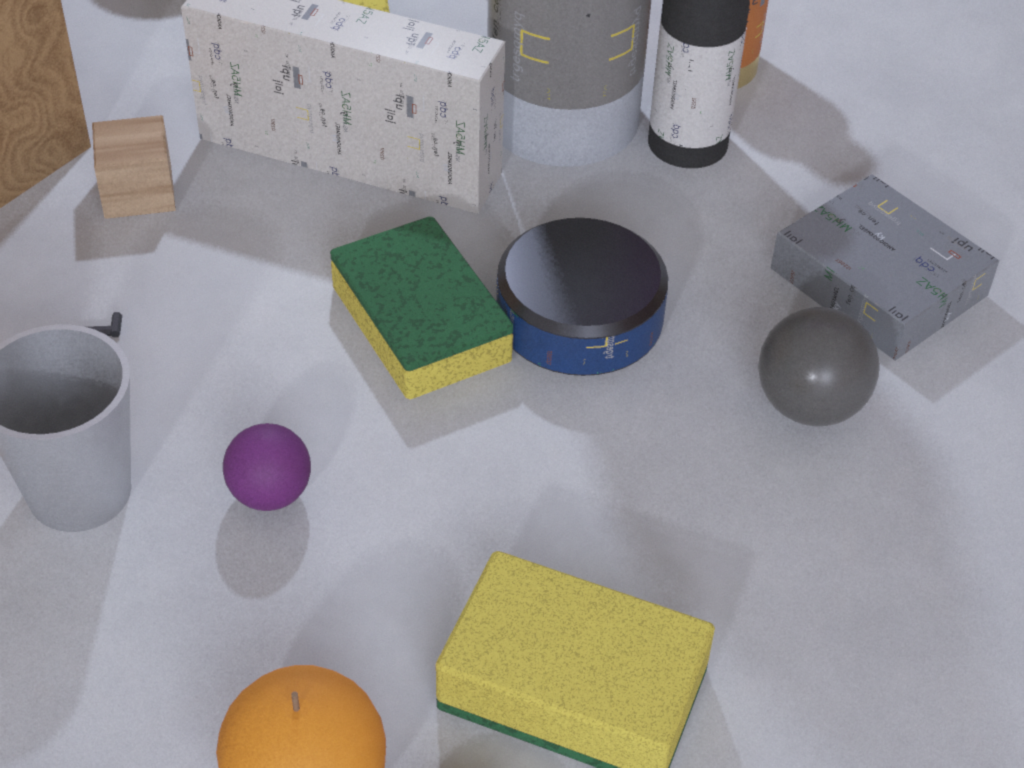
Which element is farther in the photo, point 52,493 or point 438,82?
point 438,82

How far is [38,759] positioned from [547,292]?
31.9cm

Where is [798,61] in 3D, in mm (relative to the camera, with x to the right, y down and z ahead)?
(171, -193, 1014)

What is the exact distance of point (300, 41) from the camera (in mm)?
873

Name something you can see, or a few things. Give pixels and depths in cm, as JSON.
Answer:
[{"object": "box", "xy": [884, 264], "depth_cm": 85.8}]

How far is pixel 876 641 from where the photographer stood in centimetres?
73.7

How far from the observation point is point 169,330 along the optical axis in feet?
2.80

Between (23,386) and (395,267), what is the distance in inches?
7.61

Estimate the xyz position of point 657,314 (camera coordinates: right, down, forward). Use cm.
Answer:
(7.1, -3.4, 83.0)

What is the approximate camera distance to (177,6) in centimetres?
103.6

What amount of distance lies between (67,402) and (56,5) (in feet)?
0.75

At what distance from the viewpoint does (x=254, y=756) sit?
0.63 m

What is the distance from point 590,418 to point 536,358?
41mm

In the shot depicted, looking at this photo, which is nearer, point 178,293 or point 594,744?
point 594,744

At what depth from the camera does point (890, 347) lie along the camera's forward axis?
0.85 metres

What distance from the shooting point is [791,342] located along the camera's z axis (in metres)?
0.79

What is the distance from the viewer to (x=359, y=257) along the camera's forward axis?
85.2 cm
